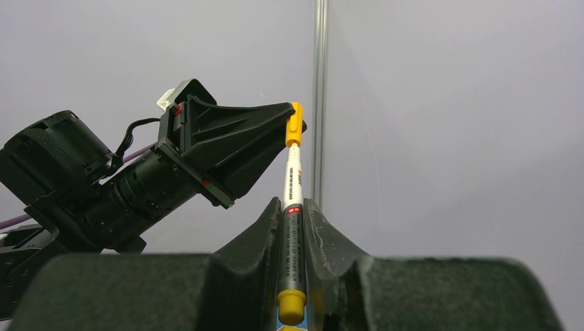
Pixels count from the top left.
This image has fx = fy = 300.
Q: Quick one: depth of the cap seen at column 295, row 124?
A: 213mm.
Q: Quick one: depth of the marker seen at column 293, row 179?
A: 166mm.
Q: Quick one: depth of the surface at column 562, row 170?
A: 544mm.
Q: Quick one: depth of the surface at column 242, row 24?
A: 765mm.
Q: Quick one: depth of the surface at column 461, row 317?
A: 30mm.
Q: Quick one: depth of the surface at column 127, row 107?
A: 619mm.
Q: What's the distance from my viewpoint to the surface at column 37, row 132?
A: 226mm.
